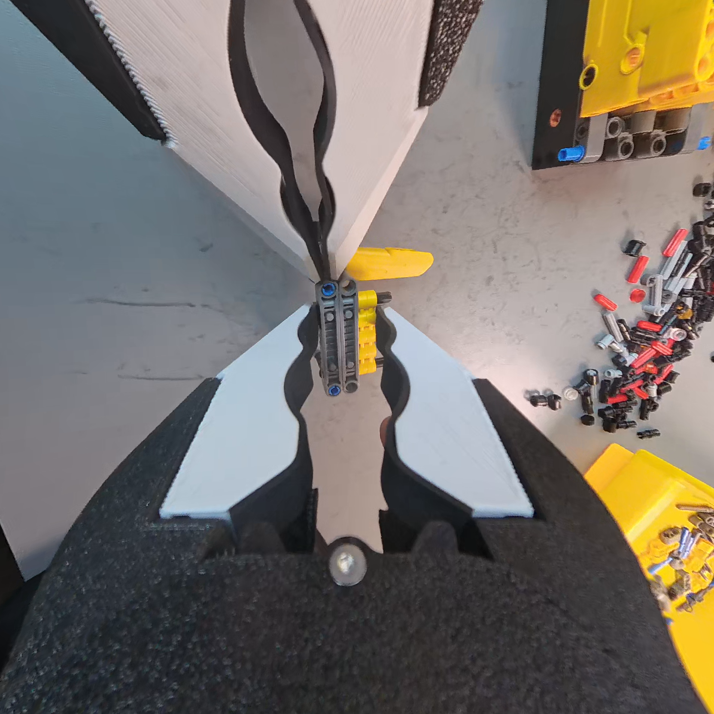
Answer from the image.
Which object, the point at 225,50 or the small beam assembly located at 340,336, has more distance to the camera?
small beam assembly located at 340,336
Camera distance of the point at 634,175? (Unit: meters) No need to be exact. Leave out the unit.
0.18
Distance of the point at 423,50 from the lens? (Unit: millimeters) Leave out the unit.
64
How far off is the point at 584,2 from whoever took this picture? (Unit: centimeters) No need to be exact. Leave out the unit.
13
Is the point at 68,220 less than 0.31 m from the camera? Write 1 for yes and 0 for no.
1
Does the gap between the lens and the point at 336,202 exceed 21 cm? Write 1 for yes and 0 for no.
0
